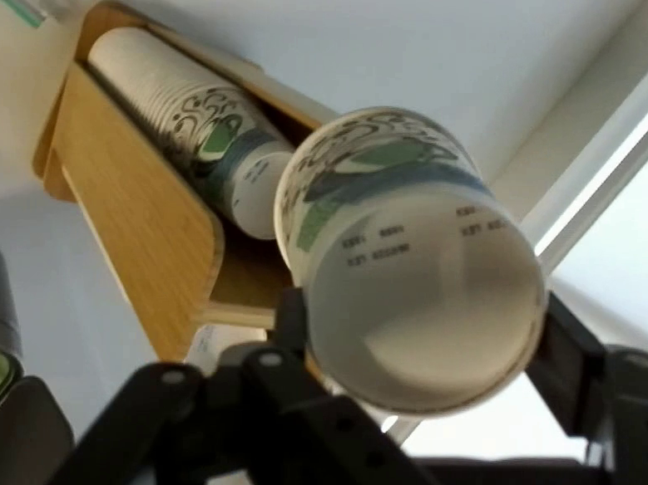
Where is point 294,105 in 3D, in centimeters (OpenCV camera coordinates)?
(-2.0, -9.4, 42.2)

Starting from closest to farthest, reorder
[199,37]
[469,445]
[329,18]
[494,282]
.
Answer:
[494,282], [199,37], [329,18], [469,445]

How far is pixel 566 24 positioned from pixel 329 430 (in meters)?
1.089

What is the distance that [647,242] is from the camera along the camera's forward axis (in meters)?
1.041

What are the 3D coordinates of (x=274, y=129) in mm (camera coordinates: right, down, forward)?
(-33, -76, 411)

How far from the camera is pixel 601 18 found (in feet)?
3.492

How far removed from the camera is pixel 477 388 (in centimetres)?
15.5

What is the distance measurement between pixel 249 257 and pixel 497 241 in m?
0.251

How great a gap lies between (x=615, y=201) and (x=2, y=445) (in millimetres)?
989

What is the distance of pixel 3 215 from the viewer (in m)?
0.710

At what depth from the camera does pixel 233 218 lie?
37.6 cm

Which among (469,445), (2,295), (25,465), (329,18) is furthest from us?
(469,445)

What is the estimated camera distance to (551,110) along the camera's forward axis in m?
1.112

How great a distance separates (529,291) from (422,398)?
0.124ft

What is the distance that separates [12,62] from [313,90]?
37.7 centimetres

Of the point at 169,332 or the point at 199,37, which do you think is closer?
the point at 169,332

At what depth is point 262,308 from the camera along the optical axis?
338 millimetres

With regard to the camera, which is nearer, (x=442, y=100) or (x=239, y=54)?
(x=239, y=54)

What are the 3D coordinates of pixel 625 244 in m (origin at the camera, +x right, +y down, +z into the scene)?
(0.512, 0.004, 1.057)

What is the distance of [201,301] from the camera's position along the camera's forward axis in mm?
315

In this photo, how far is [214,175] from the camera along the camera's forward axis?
384 mm

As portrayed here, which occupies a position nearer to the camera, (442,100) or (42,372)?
(42,372)

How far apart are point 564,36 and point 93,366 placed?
917 millimetres
